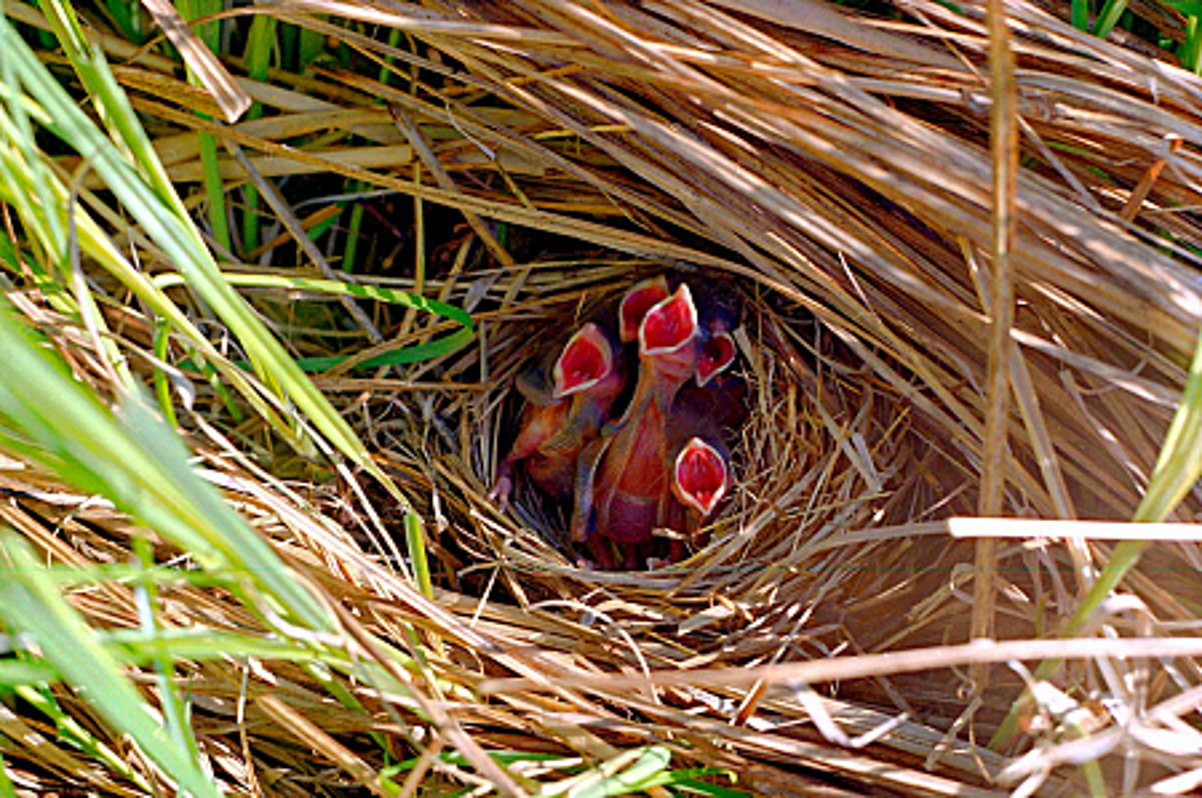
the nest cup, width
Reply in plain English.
The physical width of the nest cup comes out to 3.6 inches.
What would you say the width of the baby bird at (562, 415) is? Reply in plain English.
The estimated width of the baby bird at (562, 415) is 0.8 inches.
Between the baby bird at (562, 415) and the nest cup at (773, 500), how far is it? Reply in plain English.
The nest cup at (773, 500) and the baby bird at (562, 415) are 2.0 inches apart.
